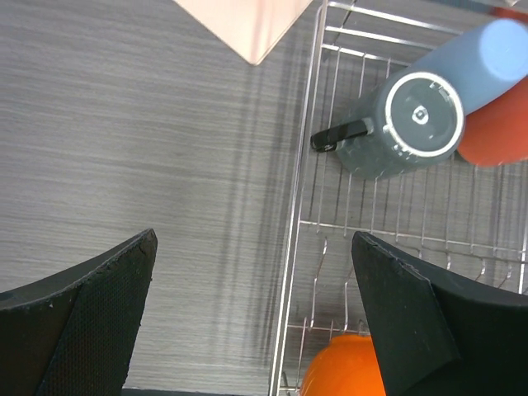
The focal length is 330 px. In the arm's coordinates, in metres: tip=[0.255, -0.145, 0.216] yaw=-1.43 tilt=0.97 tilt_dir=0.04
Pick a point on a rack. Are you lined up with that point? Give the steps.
Rack: at (457, 214)
Going straight down, the gripper lands at: (231, 233)
Error right in the picture ≈ 0.271 m
Error up in the picture ≈ 0.020 m
Picture right, in the arm's axes = (cos(yaw), sin(yaw)) = (cos(-1.43), sin(-1.43)) = (0.140, -0.990)
Picture up, in the arm's axes = (-sin(yaw), cos(yaw)) = (0.990, 0.140)
Move = error right × picture right + error up × picture up = 0.271 × (0.140, -0.990) + 0.020 × (0.990, 0.140) = (0.058, -0.265) m
Target = tip + move = (0.255, -0.145) + (0.058, -0.265) = (0.313, -0.410) m
Length of the move = √(0.058² + (-0.265)²) = 0.271 m
Lined up (within 0.02 m)? 0.271 ≥ 0.02, so no
